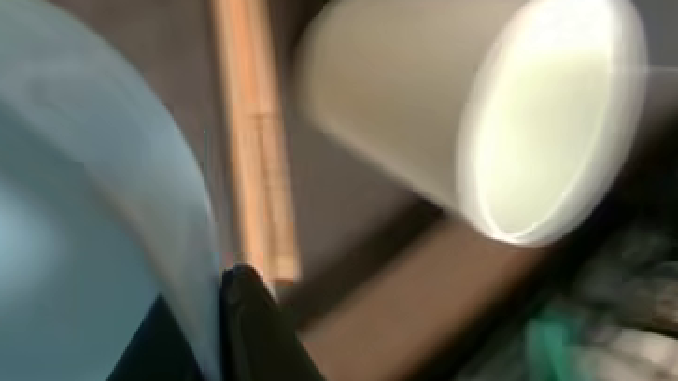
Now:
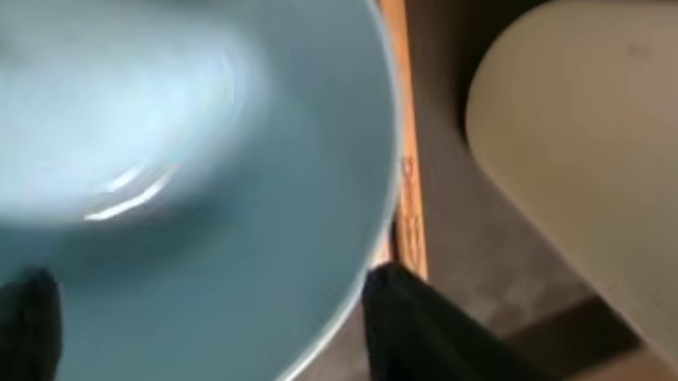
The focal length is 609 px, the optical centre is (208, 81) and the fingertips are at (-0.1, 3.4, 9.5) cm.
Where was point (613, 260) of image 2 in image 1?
[408, 146]
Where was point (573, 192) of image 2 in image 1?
[382, 108]
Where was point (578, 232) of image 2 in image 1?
[389, 136]
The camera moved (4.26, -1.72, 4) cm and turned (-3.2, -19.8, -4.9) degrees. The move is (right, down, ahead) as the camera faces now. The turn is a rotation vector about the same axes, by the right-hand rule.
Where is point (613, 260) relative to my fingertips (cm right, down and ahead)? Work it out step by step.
In image 1: (408, 146)
Lens distortion: small
Without the rotation = (408, 146) rotated by (3.2, 19.8, 4.9) degrees = (674, 151)
Disparity in y = 151 − 260 = -109 px
Pixels from centre = 151 − 81 = 70 px
Depth = (focal length × move down − pixels from centre × move ahead) ÷ disparity = (609 × (-1.72) − 70 × 4) ÷ (-109) = (-1047.48 − 280) ÷ (-109) = -1327.48 ÷ (-109) = 12.2 cm
Right of the camera = (x − centre x) × depth ÷ focal length = (613 − 208) × 12.2 ÷ 609 = 8.1 cm
Down from the camera = (y − centre y) × depth ÷ focal length = (260 − 81) × 12.2 ÷ 609 = 3.6 cm
From the fingertips = (right, down, depth) − fingertips = (8.1, 3.6, 12.2) − (-0.1, 3.4, 9.5) = (8.2, 0.2, 2.7) cm
Between the fingers? no
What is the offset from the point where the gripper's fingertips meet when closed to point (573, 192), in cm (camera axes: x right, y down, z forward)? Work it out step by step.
In image 1: (382, 108)
Lens distortion: small
Without the rotation = (382, 108) rotated by (3.2, 19.8, 4.9) degrees = (643, 103)
Disparity in y = 103 − 192 = -89 px
Pixels from centre = 103 − 81 = 22 px
Depth = (focal length × move down − pixels from centre × move ahead) ÷ disparity = (609 × (-1.72) − 22 × 4) ÷ (-89) = (-1047.48 − 88) ÷ (-89) = -1135.48 ÷ (-89) = 12.8 cm
Right of the camera = (x − centre x) × depth ÷ focal length = (573 − 208) × 12.8 ÷ 609 = 7.7 cm
Down from the camera = (y − centre y) × depth ÷ focal length = (192 − 81) × 12.8 ÷ 609 = 2.3 cm
From the fingertips = (right, down, depth) − fingertips = (7.7, 2.3, 12.8) − (-0.1, 3.4, 9.5) = (7.8, -1.1, 3.3) cm
Between the fingers? no
